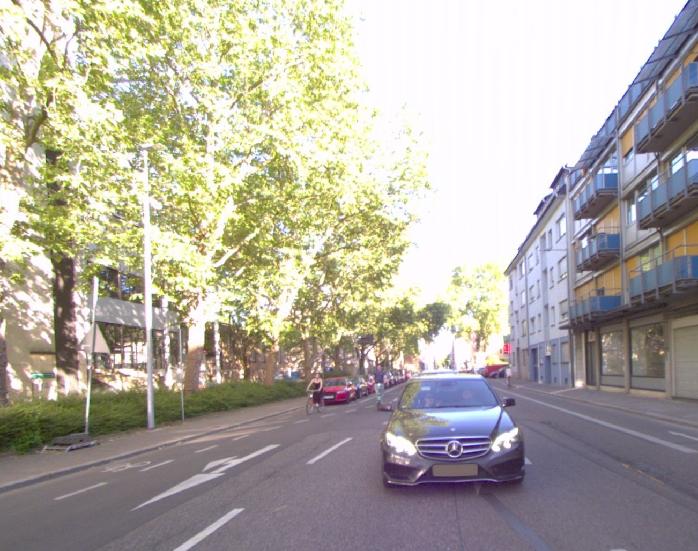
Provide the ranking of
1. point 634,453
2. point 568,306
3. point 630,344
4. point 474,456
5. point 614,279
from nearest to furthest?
1. point 474,456
2. point 634,453
3. point 630,344
4. point 614,279
5. point 568,306

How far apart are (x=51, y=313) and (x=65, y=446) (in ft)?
46.3

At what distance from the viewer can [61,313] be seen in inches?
965

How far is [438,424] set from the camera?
19.6 feet

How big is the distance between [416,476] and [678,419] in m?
10.3

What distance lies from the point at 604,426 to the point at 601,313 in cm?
1027

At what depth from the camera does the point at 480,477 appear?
5.14m

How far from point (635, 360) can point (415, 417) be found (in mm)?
16735

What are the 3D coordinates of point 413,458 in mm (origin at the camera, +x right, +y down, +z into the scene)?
(761, 2118, 5367)

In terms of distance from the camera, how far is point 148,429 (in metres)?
15.2

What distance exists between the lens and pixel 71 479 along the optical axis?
9422 millimetres

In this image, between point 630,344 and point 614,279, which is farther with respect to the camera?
point 614,279

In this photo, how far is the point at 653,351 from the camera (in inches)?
914

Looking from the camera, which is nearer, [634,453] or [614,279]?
[634,453]

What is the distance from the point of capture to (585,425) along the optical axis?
12066mm

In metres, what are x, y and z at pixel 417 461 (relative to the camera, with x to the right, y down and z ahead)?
(0.81, 2.15, 5.33)

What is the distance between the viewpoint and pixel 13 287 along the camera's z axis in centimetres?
1598

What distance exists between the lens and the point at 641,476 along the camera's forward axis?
624 cm

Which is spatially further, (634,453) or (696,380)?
(696,380)

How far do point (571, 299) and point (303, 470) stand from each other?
2538 centimetres

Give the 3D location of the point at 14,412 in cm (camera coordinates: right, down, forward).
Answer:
(-714, 310, 1156)

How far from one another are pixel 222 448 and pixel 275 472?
4.20 metres

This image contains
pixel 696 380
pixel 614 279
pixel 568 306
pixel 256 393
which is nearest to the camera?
pixel 696 380
